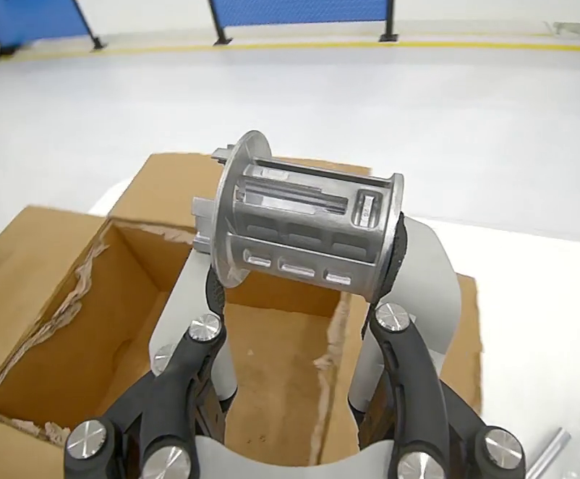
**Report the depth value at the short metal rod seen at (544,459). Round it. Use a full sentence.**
The distance from the camera to the short metal rod seen at (544,459) is 0.3 m.

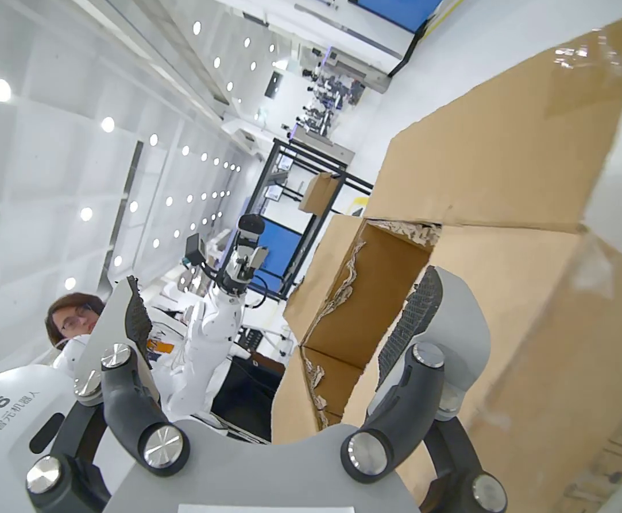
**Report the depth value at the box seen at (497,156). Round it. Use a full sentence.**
The distance from the camera to the box seen at (497,156) is 0.2 m.

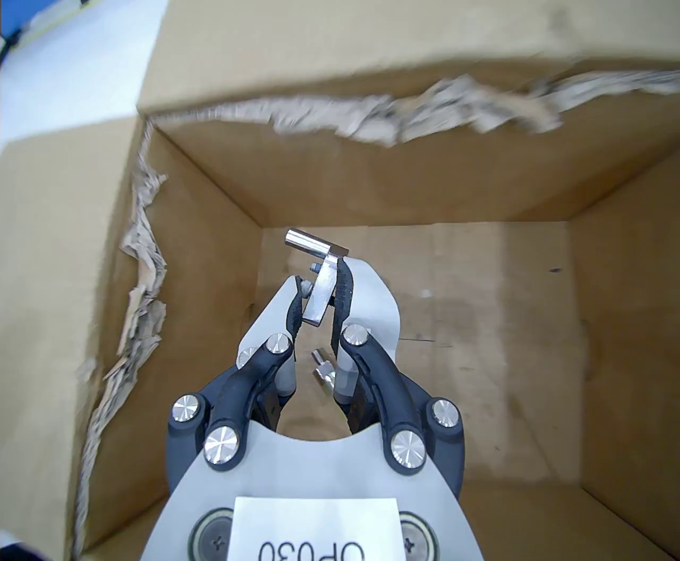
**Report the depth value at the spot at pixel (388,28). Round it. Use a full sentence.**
The distance from the camera to the spot at pixel (388,28) is 0.1 m.

